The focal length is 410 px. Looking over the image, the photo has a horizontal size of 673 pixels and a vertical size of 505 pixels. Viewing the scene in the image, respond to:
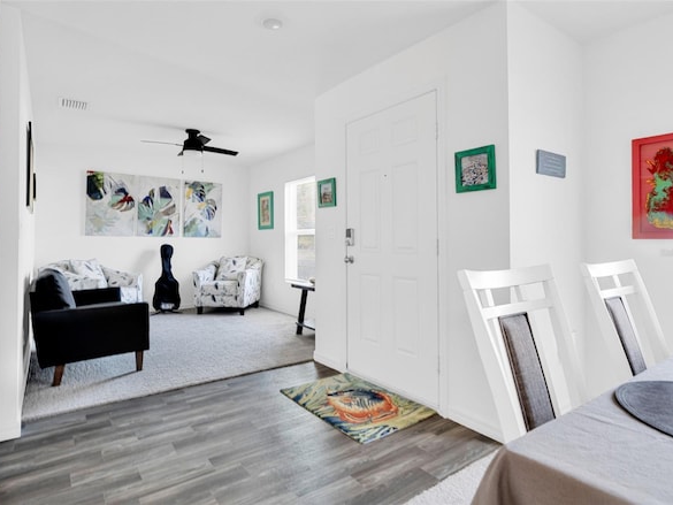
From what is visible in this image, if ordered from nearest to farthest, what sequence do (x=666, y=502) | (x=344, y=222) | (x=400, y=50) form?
(x=666, y=502), (x=400, y=50), (x=344, y=222)

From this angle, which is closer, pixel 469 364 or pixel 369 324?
pixel 469 364

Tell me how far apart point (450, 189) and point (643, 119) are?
3.82ft

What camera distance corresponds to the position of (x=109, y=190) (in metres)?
5.66

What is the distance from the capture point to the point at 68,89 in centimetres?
338

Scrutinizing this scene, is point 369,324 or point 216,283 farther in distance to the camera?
point 216,283

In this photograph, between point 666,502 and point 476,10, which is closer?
point 666,502

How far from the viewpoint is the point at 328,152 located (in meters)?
3.36

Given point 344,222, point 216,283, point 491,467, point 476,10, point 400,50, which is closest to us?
point 491,467

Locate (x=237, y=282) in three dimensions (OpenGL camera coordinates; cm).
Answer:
(-143, -43, -587)

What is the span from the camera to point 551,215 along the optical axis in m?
2.39

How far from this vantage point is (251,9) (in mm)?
2256

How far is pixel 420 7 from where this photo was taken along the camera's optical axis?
222cm

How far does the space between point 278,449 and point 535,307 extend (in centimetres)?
152

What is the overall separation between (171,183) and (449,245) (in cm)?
499

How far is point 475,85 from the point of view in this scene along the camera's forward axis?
228 cm

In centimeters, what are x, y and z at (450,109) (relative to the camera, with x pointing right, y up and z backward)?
(67, 85, -242)

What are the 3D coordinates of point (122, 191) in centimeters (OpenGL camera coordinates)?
(-303, 86, -575)

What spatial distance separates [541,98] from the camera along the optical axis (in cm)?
233

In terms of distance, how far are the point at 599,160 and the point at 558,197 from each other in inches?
16.8

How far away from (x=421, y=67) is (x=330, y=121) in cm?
96

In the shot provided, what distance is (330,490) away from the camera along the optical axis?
68.9 inches

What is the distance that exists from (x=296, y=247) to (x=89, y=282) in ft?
8.63
